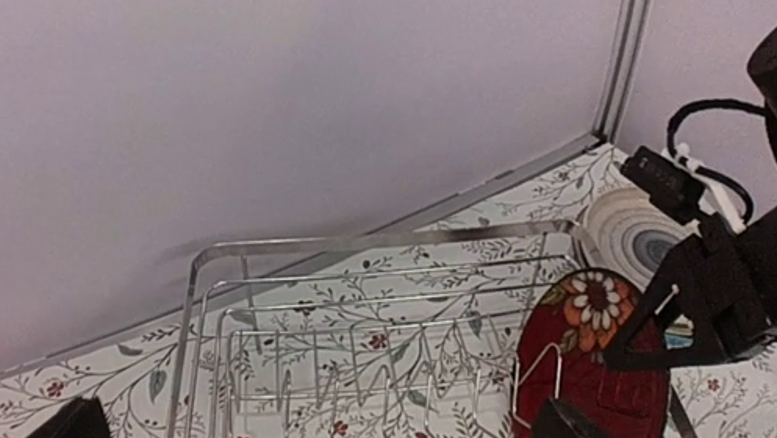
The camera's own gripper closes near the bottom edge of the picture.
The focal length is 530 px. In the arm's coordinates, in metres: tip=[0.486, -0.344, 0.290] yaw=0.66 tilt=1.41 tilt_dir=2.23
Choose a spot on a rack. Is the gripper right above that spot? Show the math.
Rack: at (344, 409)
Going straight down, the gripper lands: below the image
Error right in the image: about 0.017 m
Error up in the image: about 0.161 m
Image right, in the arm's axes = (cos(yaw), sin(yaw)) = (cos(0.66), sin(0.66)) = (0.790, 0.613)
Image up, in the arm's axes = (-sin(yaw), cos(yaw)) = (-0.613, 0.790)
Move = error right * image right + error up * image up = 0.017 * (0.790, 0.613) + 0.161 * (-0.613, 0.790) = (-0.085, 0.138) m
Goal = tip + move = (0.486, -0.344) + (-0.085, 0.138) = (0.401, -0.206) m
Length of the move = sqrt((-0.085)^2 + 0.138^2) = 0.162 m
Lined up (within 0.02 m)? 0.162 >= 0.02, so no
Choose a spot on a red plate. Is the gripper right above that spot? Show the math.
Red plate: at (580, 312)
Going straight down, the gripper lands: below the image
Error right in the image: about 0.176 m
Error up in the image: about 0.160 m
Image right, in the arm's axes = (cos(yaw), sin(yaw)) = (cos(0.66), sin(0.66)) = (0.790, 0.613)
Image up, in the arm's axes = (-sin(yaw), cos(yaw)) = (-0.613, 0.790)
Move = error right * image right + error up * image up = 0.176 * (0.790, 0.613) + 0.160 * (-0.613, 0.790) = (0.041, 0.234) m
Goal = tip + move = (0.486, -0.344) + (0.041, 0.234) = (0.527, -0.110) m
Length of the move = sqrt(0.041^2 + 0.234^2) = 0.238 m
Lined up (within 0.02 m)? 0.238 >= 0.02, so no
